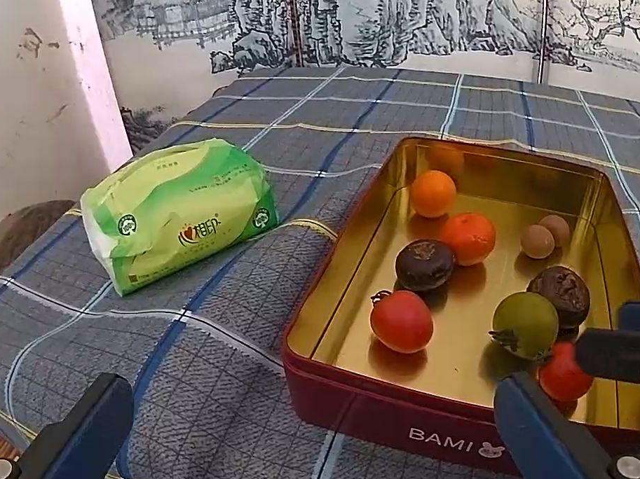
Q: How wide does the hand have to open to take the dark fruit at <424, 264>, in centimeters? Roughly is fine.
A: Roughly 4 centimeters.
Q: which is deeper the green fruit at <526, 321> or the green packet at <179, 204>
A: Probably the green packet.
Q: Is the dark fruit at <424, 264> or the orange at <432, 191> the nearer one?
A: Should be the dark fruit.
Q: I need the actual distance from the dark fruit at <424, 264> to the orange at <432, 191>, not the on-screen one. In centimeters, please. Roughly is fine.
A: ~8 centimeters
